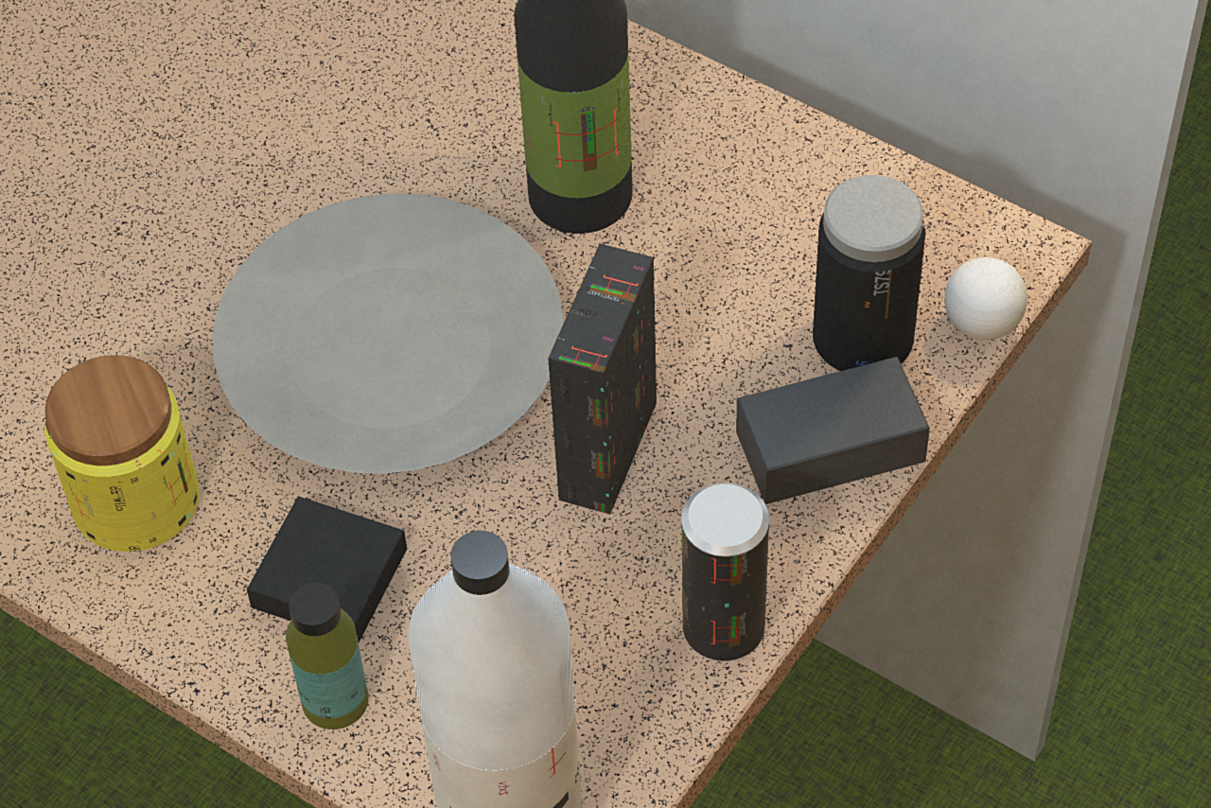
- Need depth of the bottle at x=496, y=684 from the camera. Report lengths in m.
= 1.44
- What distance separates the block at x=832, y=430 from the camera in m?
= 1.77
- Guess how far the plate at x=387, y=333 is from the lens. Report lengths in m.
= 1.87
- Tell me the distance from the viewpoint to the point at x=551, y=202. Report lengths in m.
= 1.91
